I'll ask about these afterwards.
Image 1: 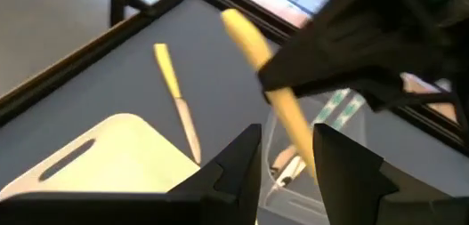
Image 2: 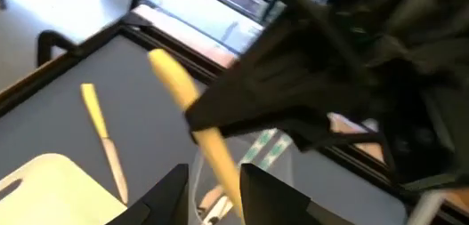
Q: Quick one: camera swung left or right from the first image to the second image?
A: right
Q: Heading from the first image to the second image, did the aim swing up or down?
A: up
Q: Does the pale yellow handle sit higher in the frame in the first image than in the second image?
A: yes
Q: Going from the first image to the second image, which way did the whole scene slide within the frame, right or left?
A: left
